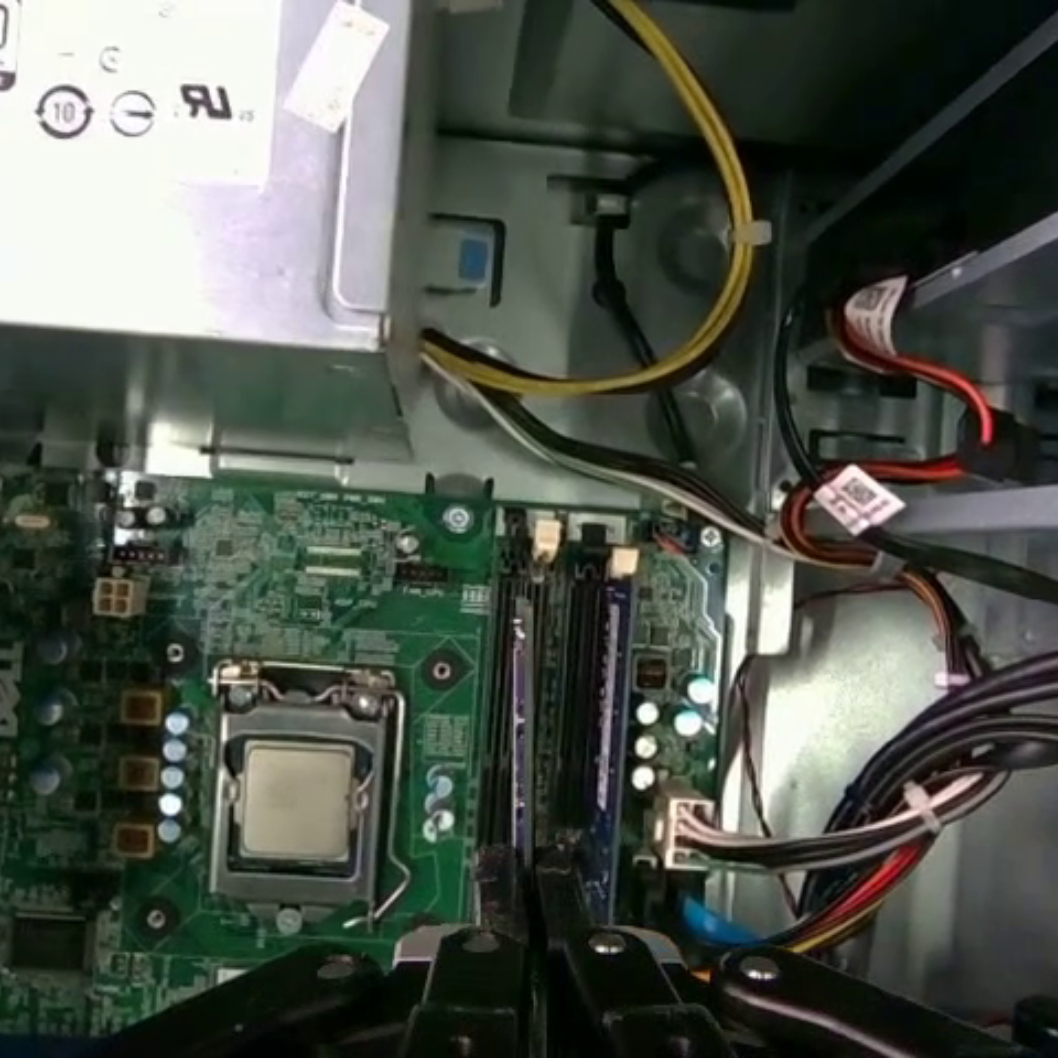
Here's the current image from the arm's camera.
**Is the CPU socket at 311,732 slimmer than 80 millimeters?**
yes

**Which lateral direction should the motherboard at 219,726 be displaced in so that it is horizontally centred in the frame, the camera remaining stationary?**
right

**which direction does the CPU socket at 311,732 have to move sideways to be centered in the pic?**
right

